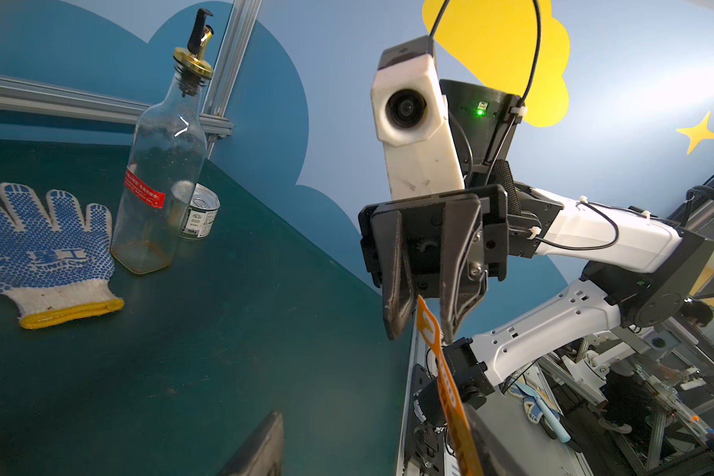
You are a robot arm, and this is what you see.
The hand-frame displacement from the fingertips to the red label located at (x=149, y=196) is 248 mm to the left, 13 mm up and 235 mm forward.
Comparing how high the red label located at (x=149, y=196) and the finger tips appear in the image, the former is higher.
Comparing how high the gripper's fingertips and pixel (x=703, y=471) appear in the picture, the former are higher.
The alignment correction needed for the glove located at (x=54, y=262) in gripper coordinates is 344 mm to the left and 44 mm down.
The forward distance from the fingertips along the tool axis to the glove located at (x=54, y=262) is 196 mm.
